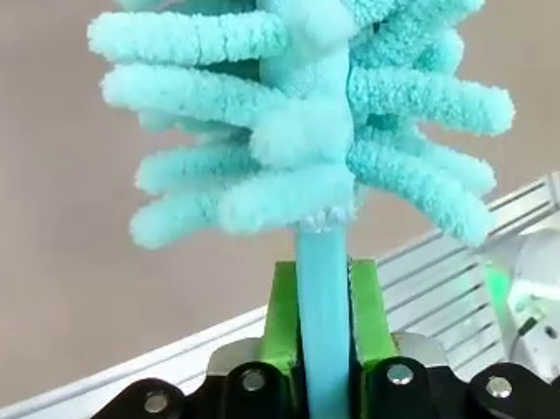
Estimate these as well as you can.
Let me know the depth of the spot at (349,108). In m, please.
around 0.095m

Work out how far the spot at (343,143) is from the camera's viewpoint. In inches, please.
around 3.7in

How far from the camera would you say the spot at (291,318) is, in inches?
around 4.9in

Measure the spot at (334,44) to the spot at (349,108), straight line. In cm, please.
around 1.3cm

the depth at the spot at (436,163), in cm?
around 10.3cm

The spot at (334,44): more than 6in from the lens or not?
no

